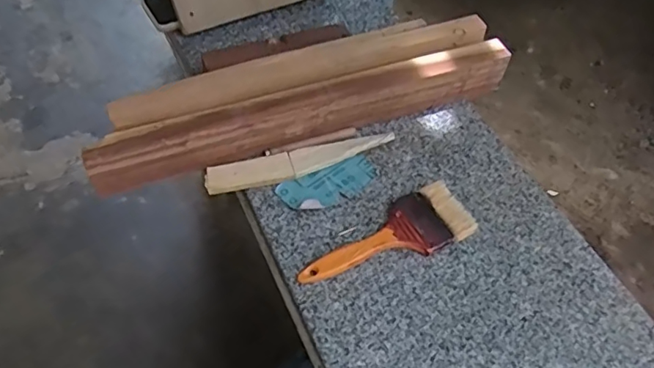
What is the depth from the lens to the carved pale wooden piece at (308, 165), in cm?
57.8
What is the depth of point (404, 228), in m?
0.522
